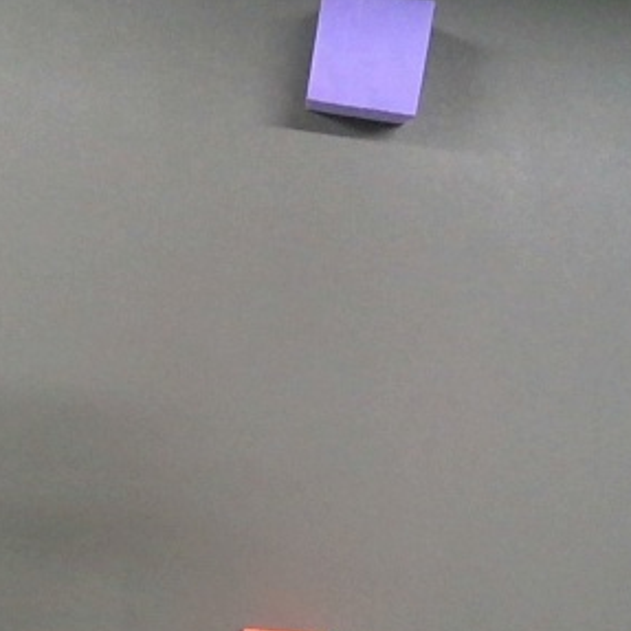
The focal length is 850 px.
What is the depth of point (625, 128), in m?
0.520
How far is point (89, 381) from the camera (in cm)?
57.1
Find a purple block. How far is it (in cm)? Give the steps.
Location: (372, 34)
Edge pixels: (316, 46), (424, 63)
Size in pixels = sqrt((424 - 316)^2 + (63 - 46)^2) = 109 px
Actual size: about 6.0 cm
Depth = focal length * actual size / size in pixels = 850 * 6.0 / 109 = 46.8 cm
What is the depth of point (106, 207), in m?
0.543
